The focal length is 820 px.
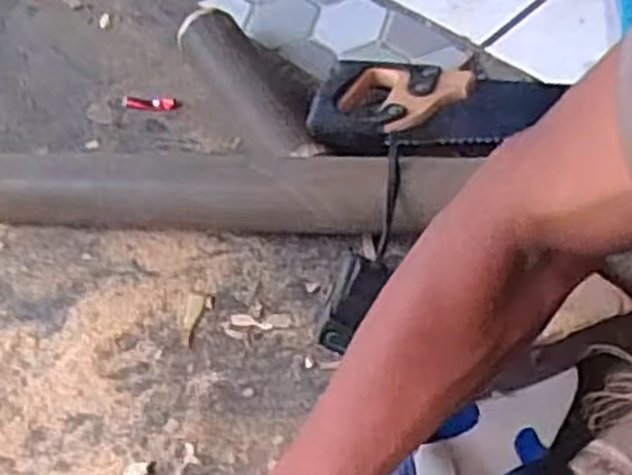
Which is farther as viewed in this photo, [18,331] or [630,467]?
[18,331]

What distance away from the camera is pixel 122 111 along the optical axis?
0.886 m

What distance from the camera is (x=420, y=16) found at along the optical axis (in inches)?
34.96

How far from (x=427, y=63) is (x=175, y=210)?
0.288 meters

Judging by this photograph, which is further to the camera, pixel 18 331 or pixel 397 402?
pixel 18 331

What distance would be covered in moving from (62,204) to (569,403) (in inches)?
18.88

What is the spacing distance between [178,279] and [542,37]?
0.437 metres

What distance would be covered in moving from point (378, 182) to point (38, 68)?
1.596 feet

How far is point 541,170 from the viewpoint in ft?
1.206

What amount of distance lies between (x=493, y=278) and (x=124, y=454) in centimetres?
39.5

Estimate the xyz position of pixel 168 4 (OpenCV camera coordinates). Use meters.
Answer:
(-0.171, -0.267, 0.979)

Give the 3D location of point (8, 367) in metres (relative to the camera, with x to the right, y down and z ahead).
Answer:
(-0.273, 0.116, 0.722)

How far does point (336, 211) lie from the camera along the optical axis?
69.9 centimetres

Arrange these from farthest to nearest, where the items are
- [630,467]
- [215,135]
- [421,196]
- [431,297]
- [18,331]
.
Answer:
[215,135] > [18,331] > [421,196] > [630,467] > [431,297]

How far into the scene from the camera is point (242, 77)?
808 millimetres

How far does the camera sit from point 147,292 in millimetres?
760

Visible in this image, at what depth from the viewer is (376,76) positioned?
79.6 cm

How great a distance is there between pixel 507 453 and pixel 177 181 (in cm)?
36.8

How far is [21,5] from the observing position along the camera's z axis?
1048 mm

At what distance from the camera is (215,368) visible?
70.5 cm

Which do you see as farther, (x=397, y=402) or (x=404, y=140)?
(x=404, y=140)

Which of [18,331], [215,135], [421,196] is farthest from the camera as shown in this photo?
[215,135]

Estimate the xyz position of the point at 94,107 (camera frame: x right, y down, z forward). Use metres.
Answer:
(-0.242, -0.140, 0.917)
